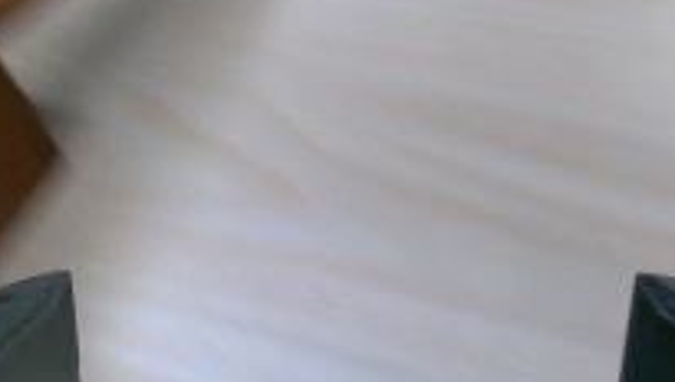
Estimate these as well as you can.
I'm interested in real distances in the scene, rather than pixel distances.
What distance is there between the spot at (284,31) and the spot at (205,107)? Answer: 3.2 cm
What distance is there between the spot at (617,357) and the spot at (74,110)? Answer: 14.9 cm
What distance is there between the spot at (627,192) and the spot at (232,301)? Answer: 9.0 cm
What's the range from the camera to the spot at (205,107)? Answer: 19.0 cm
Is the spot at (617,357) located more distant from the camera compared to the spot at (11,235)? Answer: no
